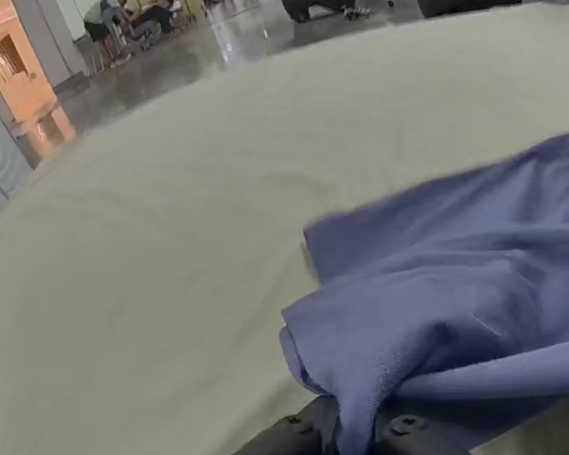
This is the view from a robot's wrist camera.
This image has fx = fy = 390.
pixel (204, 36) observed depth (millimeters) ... 5137
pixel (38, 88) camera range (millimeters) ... 6407
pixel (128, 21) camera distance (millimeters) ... 5742
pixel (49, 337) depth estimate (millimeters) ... 406
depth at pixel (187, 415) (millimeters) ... 271
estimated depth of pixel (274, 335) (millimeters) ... 302
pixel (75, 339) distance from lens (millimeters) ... 385
